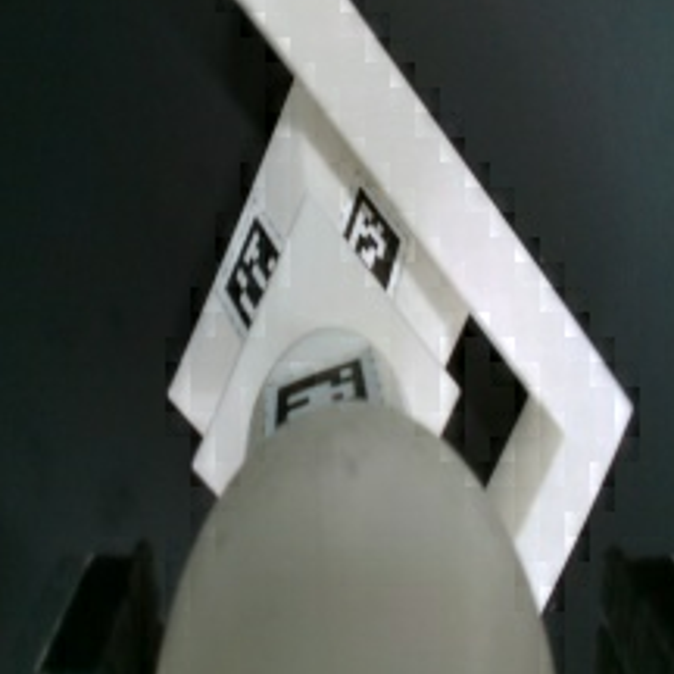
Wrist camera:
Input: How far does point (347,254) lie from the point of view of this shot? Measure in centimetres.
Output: 13.7
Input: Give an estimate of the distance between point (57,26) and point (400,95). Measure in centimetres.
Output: 12.6
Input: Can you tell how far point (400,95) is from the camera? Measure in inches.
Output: 6.4
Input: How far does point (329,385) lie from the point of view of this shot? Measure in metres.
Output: 0.111
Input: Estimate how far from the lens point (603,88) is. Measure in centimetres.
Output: 19.9
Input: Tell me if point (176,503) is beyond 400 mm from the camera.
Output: no
